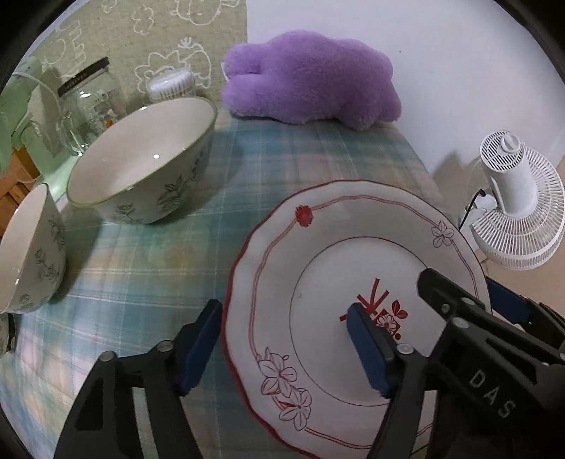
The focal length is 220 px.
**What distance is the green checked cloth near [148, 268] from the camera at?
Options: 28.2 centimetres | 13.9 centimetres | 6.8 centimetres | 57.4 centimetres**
13.9 centimetres

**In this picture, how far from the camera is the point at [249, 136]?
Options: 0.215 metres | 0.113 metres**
0.215 metres

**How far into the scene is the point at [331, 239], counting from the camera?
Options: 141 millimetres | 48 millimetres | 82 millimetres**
141 millimetres

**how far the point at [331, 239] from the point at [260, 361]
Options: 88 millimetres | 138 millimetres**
88 millimetres

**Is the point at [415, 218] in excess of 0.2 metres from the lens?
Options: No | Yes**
No

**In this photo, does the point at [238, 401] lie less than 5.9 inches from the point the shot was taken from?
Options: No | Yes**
Yes

